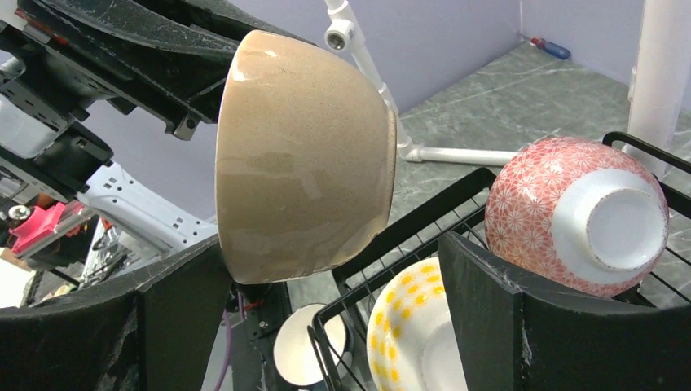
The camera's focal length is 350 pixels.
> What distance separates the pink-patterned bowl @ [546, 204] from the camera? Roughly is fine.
The depth is 212 mm.
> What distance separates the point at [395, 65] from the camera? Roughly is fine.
The depth is 785 mm.
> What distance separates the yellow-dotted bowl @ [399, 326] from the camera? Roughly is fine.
The depth is 216 mm.
